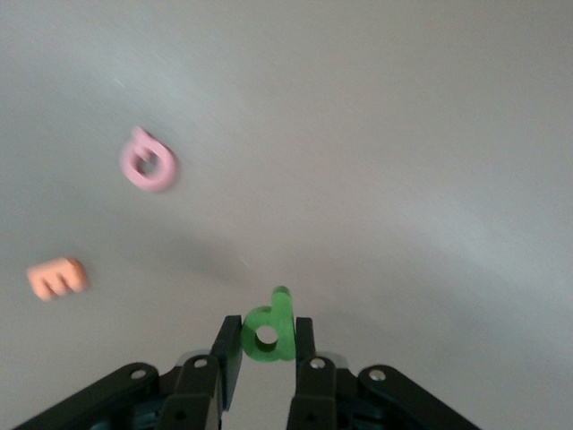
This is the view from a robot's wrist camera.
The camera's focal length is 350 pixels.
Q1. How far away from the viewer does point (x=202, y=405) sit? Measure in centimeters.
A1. About 9 cm

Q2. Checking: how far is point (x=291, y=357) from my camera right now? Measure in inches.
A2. About 6 in

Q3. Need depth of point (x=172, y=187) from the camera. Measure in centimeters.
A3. About 24 cm

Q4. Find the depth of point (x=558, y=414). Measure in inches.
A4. About 10 in

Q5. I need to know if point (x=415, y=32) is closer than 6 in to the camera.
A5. No

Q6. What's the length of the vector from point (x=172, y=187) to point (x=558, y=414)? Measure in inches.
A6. About 13 in

